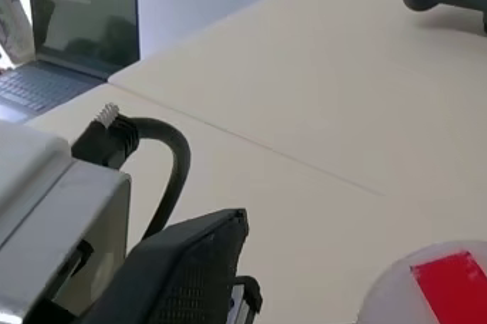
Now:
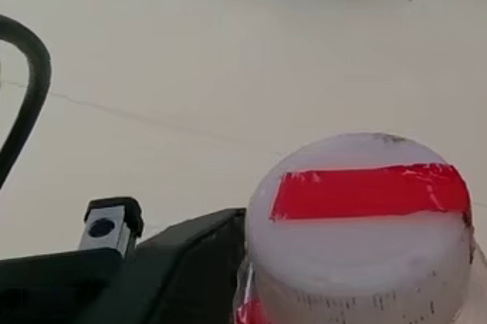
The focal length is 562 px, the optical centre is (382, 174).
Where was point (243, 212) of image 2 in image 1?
on the gripper
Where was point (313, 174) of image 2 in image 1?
moved
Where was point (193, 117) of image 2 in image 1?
[373, 180]
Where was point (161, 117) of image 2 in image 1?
[344, 176]
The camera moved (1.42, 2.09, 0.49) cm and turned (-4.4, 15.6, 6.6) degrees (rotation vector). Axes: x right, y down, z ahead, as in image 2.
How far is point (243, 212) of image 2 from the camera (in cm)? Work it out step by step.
In image 1: it moves with the camera, so can't triangulate
Depth by eye ≈ 9.0 cm
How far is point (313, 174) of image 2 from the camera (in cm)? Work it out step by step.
In image 1: it moved, so can't triangulate
Depth by eye ≈ 9.4 cm
